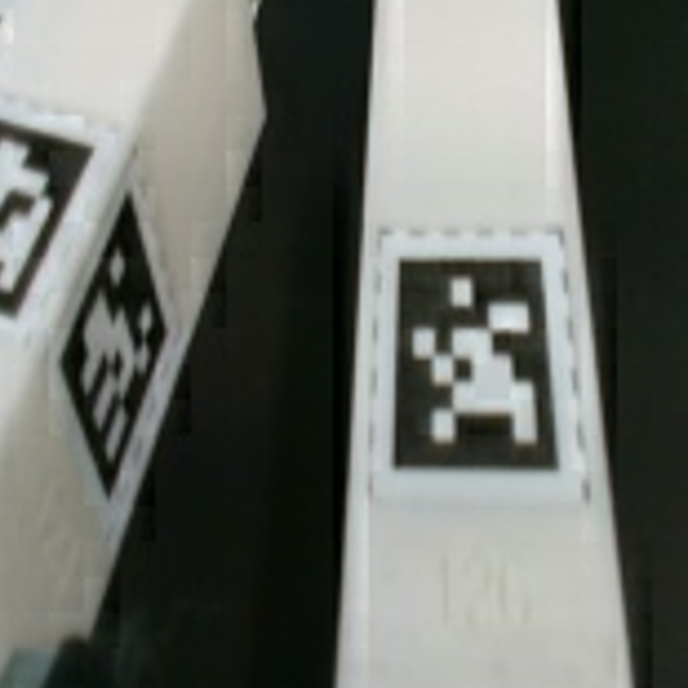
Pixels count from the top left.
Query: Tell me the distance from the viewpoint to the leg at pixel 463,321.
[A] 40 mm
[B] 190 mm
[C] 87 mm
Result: [C] 87 mm
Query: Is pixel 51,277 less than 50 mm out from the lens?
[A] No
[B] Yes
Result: [A] No
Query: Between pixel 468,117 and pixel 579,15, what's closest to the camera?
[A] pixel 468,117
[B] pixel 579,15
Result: [A] pixel 468,117
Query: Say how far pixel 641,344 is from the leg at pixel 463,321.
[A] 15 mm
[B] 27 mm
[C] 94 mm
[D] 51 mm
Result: [D] 51 mm
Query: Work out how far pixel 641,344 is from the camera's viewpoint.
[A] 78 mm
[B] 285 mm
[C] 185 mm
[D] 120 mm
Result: [D] 120 mm
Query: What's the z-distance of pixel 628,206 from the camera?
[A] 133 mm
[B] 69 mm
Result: [A] 133 mm
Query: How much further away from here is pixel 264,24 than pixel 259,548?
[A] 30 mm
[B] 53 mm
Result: [B] 53 mm
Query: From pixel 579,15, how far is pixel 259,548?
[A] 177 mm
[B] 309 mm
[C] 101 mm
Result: [C] 101 mm
